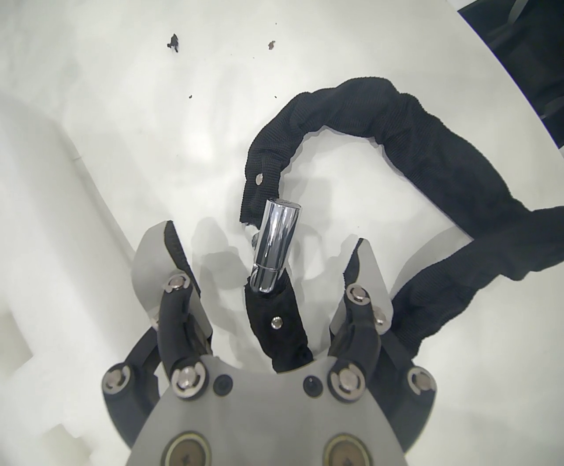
- Let me know whether the chrome lock cylinder at pixel (x=277, y=242) is farther from the camera than 4.1 cm.
- yep
- Which one's further back, point (x=152, y=265) or point (x=408, y=308)?
- point (x=408, y=308)
- the depth at point (x=265, y=270), in centimetres?
- approx. 11 cm
- For point (x=237, y=167) and point (x=359, y=87), which is farther from the camera?
- point (x=237, y=167)
- Could you estimate how far point (x=320, y=155) is from the camera, in centimetres?
- approx. 14 cm
